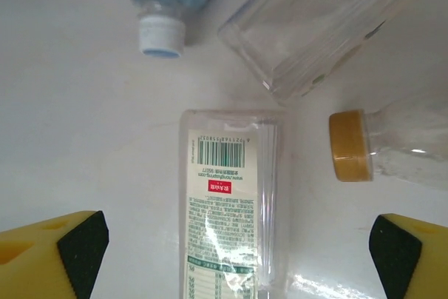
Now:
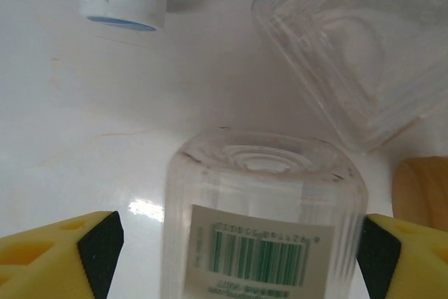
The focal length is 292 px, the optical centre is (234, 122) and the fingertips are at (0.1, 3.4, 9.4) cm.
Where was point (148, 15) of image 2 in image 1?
[173, 46]
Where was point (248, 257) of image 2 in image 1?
[215, 152]
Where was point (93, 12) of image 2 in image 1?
[145, 48]
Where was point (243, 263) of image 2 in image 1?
[213, 156]
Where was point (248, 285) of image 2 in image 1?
[217, 169]
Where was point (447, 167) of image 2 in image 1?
[347, 114]
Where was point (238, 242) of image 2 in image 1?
[210, 145]
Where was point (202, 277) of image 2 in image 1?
[195, 168]
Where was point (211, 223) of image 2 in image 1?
[197, 137]
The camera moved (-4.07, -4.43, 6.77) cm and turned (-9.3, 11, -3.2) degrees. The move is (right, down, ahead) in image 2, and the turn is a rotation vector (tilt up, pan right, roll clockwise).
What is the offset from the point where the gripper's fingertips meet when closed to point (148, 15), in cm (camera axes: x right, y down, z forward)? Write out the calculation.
In image 1: (173, 46)
Lens distortion: small
Without the rotation = (173, 46) rotated by (9.3, -11, 3.2) degrees = (112, -20)
Shift in x = 112 − 148 = -36 px
Pixels from centre = 112 − 234 = -122 px
Depth = (focal length × move right − pixels from centre × move ahead) / shift = (292 × (-4.07) − (-122) × 6.77) / (-36) = (-1188.44 − (-825.94)) / (-36) = -362.5 / (-36) = 10.1 cm
Right of the camera = (x − centre x) × depth / focal length = (148 − 234) × 10.1 / 292 = -3.0 cm
Down from the camera = (y − centre y) × depth / focal length = (15 − 122) × 10.1 / 292 = -3.7 cm
From the fingertips = (right, down, depth) − fingertips = (-3.0, -3.7, 10.1) − (0.1, 3.4, 9.4) = (-3.1, -7.1, 0.7) cm
Between the fingers? no
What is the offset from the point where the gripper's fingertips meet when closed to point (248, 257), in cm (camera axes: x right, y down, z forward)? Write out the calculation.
In image 1: (215, 152)
Lens distortion: small
Without the rotation = (215, 152) rotated by (9.3, -11, 3.2) degrees = (157, 102)
Shift in y = 102 − 257 = -155 px
Pixels from centre = 102 − 122 = -20 px
Depth = (focal length × move down − pixels from centre × move ahead) / shift = (292 × (-4.43) − (-20) × 6.77) / (-155) = (-1293.56 − (-135.4)) / (-155) = -1158.16 / (-155) = 7.5 cm
Right of the camera = (x − centre x) × depth / focal length = (248 − 234) × 7.5 / 292 = 0.4 cm
Down from the camera = (y − centre y) × depth / focal length = (257 − 122) × 7.5 / 292 = 3.5 cm
From the fingertips = (right, down, depth) − fingertips = (0.4, 3.5, 7.5) − (0.1, 3.4, 9.4) = (0.3, 0.1, -1.9) cm
Between the fingers? yes
